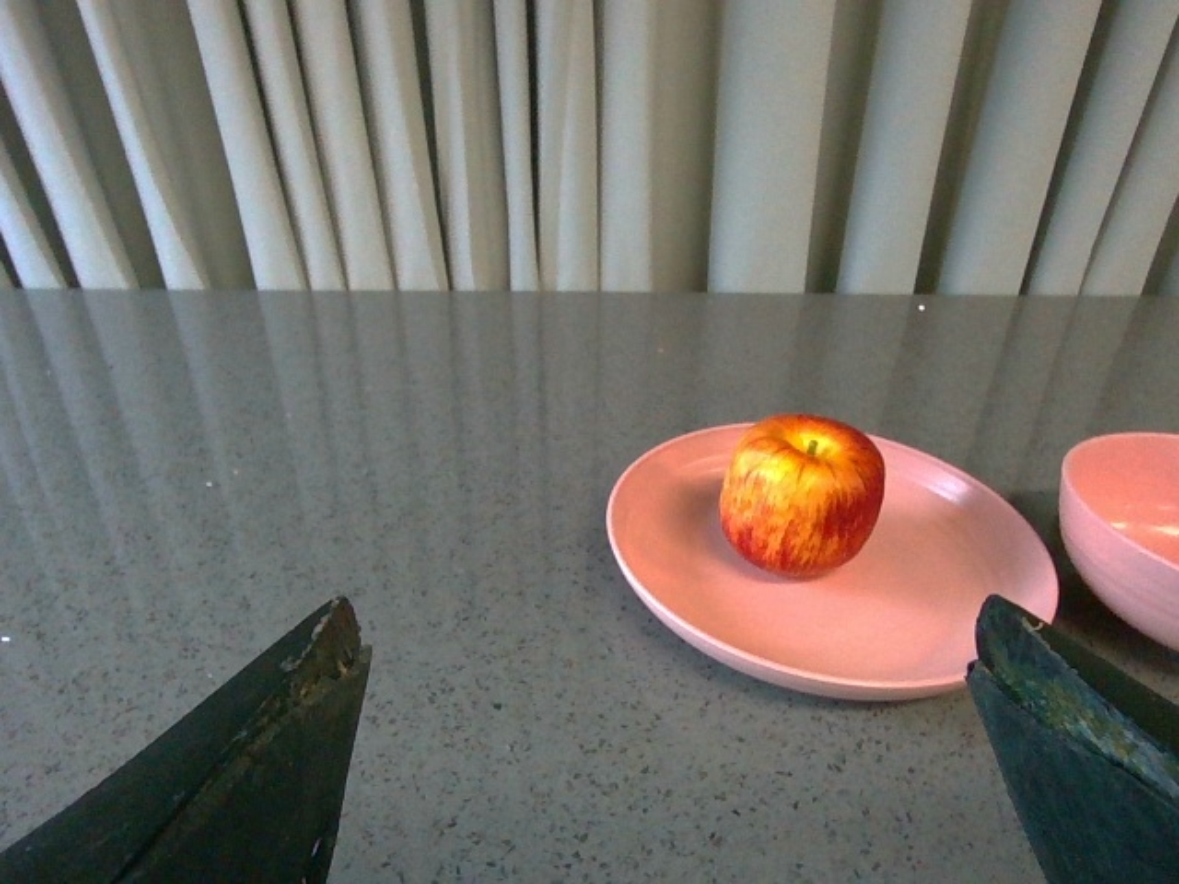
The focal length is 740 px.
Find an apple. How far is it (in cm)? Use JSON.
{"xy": [804, 477], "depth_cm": 30.2}
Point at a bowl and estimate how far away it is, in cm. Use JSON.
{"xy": [1119, 479], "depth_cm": 35.7}
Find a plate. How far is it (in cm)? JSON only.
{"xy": [881, 627], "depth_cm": 31.2}
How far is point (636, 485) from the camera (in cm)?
36.8
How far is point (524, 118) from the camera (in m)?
0.638
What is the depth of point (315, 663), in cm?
8.3
